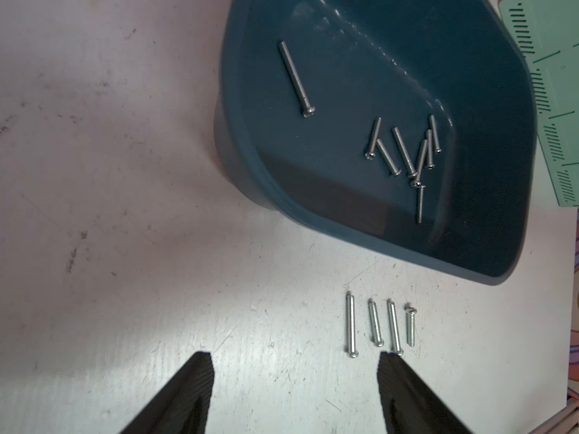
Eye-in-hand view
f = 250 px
Operator: how far is the screw at x=306, y=108 in front of gripper along the direction its pointing
Report lengths in cm.
Robot: 11.5 cm
Operator: how far left-right is the screw at x=306, y=108 relative to the hand
Report lengths in cm.
Robot: right by 0.9 cm
Operator: Is the screw at x=306, y=108 higher or lower than the gripper's aim point in the wrist camera, and by what distance in cm?
Robot: up by 7.6 cm
